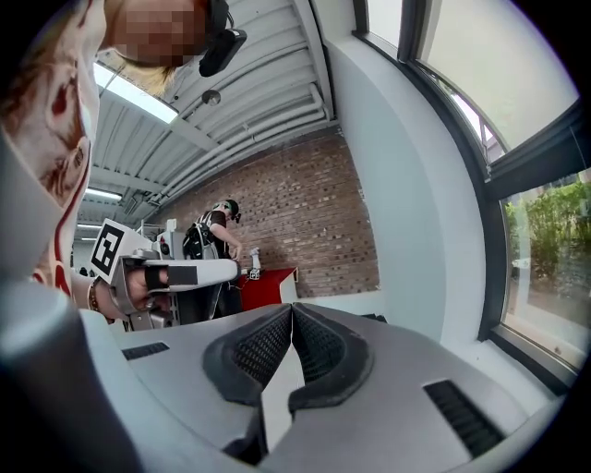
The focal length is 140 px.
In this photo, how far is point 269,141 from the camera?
176.3cm

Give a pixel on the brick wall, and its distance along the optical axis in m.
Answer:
(305, 216), 1.669 m

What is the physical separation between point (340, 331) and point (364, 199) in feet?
5.47

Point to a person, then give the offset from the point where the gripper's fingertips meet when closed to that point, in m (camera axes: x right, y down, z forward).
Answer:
[216, 230], offset (-0.568, -0.061, 0.835)

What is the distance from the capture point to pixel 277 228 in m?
1.76

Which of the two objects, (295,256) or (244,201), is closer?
(295,256)

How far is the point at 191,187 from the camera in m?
2.35

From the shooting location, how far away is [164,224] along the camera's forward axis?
256.7cm

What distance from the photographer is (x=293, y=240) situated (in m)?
1.69

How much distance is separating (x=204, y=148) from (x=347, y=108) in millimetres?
2025

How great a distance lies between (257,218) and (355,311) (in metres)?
1.68

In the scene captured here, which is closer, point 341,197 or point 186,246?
point 186,246

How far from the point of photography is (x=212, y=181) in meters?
2.17

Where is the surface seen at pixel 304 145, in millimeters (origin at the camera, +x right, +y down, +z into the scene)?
(123, -1182, 1741)

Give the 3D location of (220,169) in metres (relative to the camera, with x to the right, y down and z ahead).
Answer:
(-1.282, -1.061, 2.109)

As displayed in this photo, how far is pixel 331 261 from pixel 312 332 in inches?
60.76

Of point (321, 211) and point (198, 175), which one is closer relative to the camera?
point (321, 211)

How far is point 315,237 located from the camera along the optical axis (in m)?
1.62

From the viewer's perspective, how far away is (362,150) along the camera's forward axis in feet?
3.58
